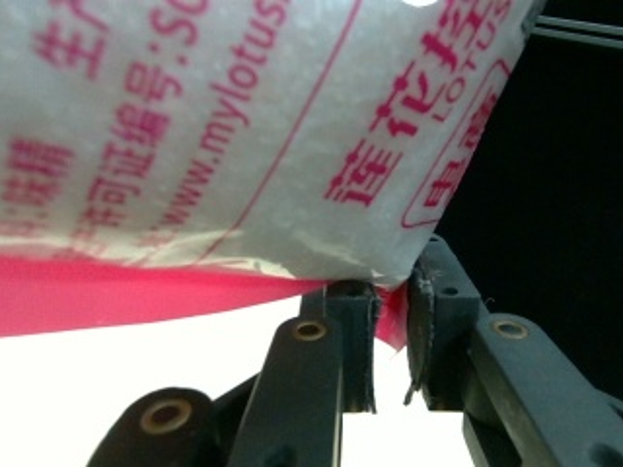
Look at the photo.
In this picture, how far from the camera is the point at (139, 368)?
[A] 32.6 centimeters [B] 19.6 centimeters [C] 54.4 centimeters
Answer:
[B] 19.6 centimeters
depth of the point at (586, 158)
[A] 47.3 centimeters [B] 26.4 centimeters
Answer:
[B] 26.4 centimeters
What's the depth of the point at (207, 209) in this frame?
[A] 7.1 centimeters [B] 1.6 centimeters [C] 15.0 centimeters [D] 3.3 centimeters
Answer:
[A] 7.1 centimeters
